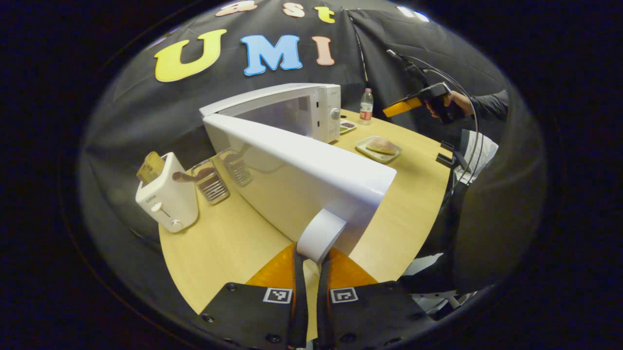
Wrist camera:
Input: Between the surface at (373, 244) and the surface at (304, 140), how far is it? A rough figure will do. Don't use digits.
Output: twenty-nine centimetres
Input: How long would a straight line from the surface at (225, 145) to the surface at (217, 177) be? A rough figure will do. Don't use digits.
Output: twenty-two centimetres
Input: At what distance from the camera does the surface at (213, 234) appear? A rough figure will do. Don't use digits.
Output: thirty-one centimetres
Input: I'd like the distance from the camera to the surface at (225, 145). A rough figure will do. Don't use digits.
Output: twenty-one centimetres
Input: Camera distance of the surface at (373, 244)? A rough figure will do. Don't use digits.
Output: twenty-nine centimetres
